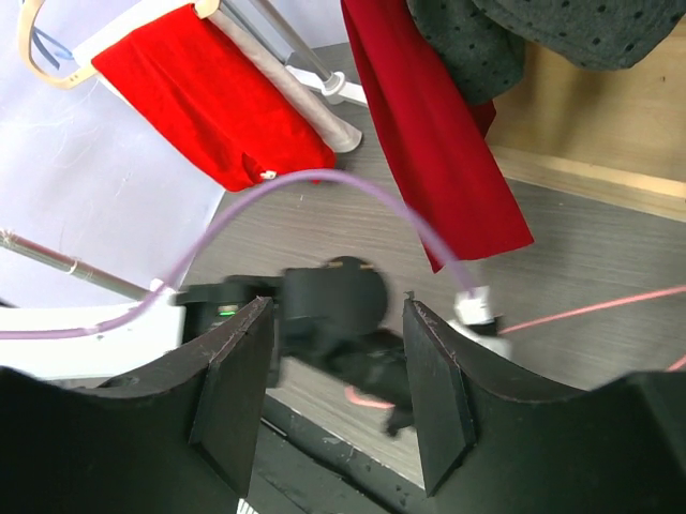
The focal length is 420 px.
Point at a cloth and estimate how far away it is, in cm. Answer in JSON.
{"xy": [182, 74], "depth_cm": 57.0}
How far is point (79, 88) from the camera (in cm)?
73.8
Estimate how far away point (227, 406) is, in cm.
9.0
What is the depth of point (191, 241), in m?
0.965
